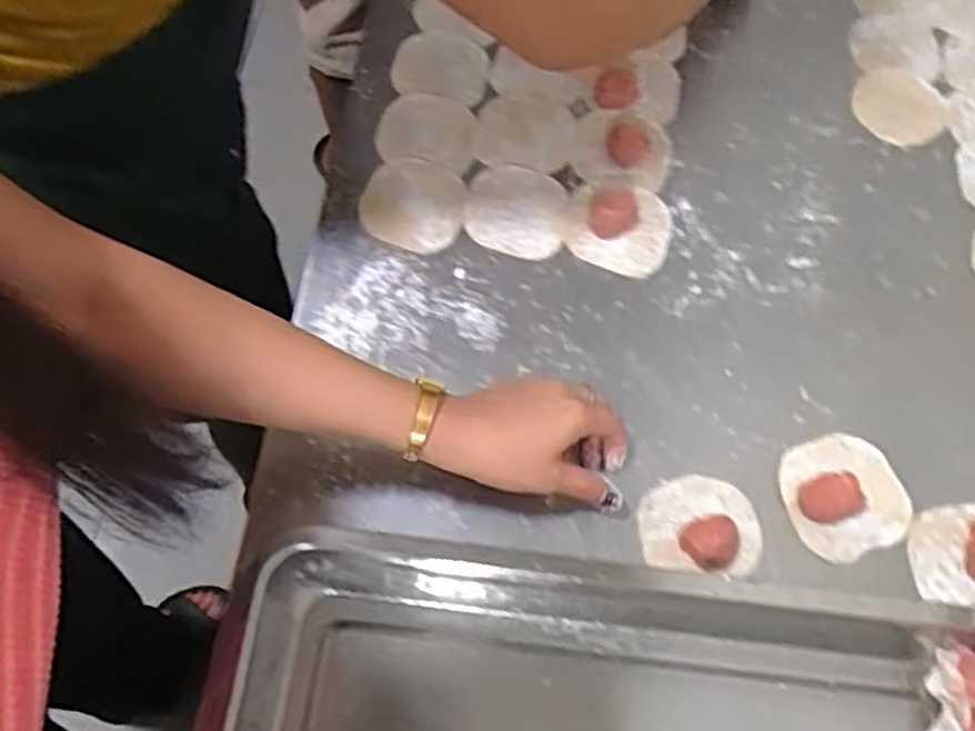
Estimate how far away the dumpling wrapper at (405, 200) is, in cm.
66.8
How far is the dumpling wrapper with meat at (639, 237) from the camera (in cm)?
66.2
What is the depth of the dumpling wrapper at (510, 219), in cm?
66.7
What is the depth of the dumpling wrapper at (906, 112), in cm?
72.8
